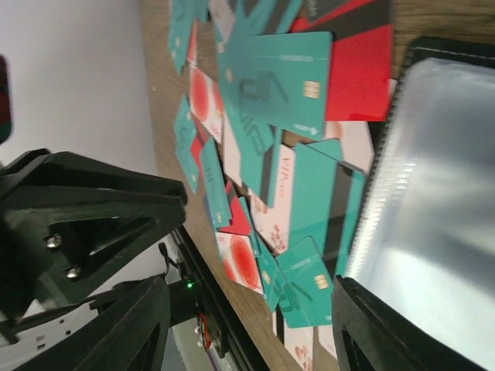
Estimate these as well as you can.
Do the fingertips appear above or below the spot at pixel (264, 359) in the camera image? above
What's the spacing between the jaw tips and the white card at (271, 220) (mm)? about 139mm
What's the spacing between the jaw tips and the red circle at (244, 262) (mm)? about 196mm
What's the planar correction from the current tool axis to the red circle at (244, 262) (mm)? left 5mm / down 116mm
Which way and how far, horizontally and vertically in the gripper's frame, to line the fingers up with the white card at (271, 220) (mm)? right 16mm / down 52mm
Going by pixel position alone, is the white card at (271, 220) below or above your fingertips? above
